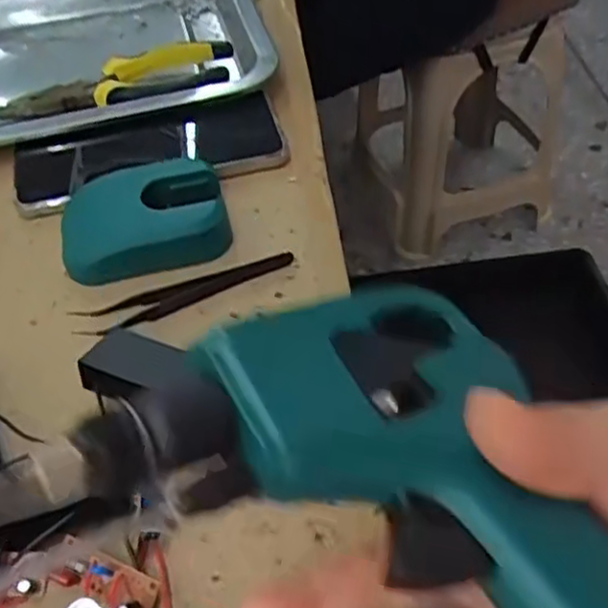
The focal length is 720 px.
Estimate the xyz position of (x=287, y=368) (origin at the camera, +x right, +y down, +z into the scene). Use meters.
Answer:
(-0.004, 0.017, 0.185)

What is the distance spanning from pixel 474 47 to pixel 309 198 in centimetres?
90.3

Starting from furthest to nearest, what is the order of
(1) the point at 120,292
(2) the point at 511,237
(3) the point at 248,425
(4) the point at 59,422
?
(2) the point at 511,237 > (1) the point at 120,292 > (4) the point at 59,422 > (3) the point at 248,425

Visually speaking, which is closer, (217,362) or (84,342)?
(217,362)

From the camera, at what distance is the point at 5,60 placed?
580mm

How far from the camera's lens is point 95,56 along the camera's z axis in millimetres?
552

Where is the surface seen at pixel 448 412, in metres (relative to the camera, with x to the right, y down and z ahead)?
(0.038, 0.029, 0.189)

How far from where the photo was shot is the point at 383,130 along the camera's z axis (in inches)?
66.48

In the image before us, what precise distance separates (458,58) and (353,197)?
399 mm

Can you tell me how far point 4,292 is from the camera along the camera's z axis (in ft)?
1.274

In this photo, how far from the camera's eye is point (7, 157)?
451mm

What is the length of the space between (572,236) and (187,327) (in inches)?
53.61

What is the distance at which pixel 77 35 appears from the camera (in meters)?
0.573

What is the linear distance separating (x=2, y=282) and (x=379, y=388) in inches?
10.69

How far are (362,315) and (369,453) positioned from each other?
0.042m

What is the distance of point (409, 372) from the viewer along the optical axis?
201mm

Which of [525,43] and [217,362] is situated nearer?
[217,362]

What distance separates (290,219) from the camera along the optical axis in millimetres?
413

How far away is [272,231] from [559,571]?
27.0cm

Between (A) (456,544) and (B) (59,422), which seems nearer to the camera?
(A) (456,544)

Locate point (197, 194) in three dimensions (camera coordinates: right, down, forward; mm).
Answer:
(-61, -62, 411)

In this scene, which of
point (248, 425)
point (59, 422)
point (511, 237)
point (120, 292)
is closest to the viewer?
point (248, 425)

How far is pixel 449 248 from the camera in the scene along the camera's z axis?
1.534 meters
